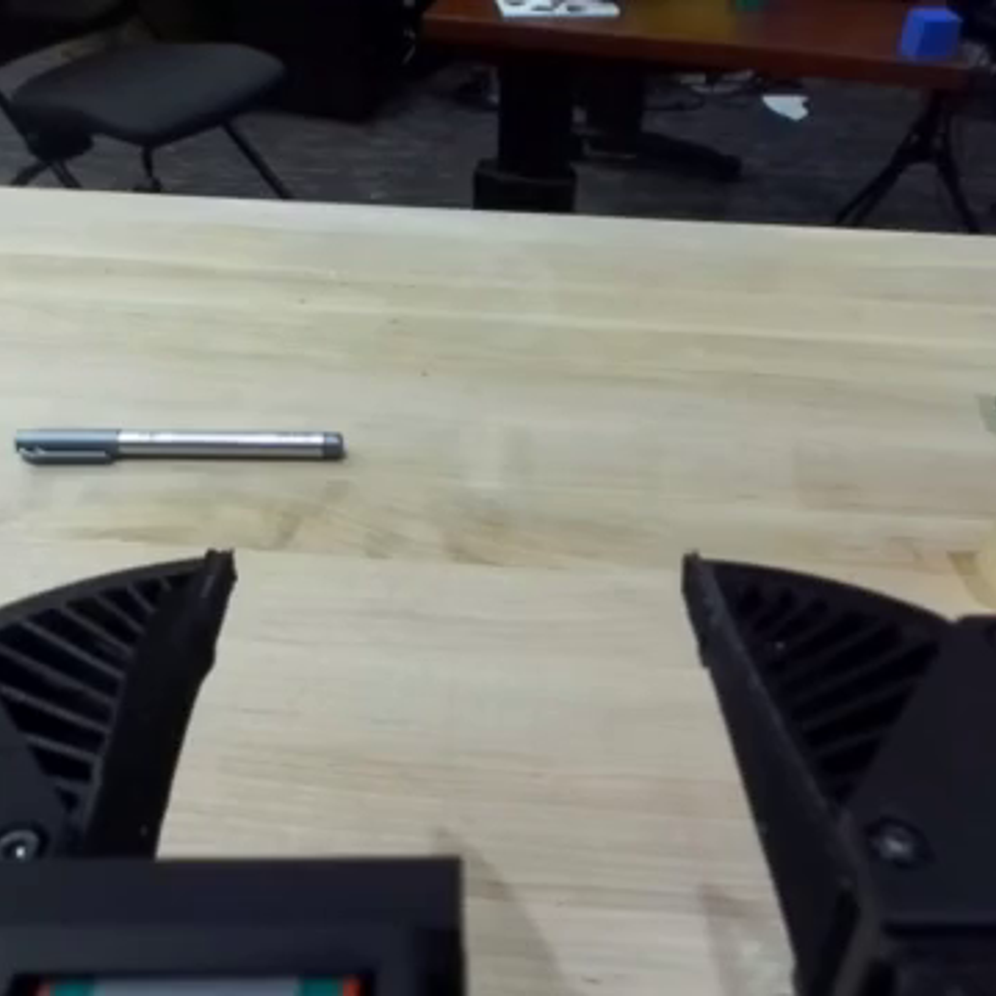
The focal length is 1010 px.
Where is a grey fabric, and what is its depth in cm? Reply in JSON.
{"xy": [145, 95], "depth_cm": 196.0}
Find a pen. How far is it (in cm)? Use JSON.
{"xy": [45, 444], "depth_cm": 44.0}
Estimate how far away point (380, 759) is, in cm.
33.2
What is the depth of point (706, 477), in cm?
44.4
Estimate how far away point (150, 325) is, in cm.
53.0
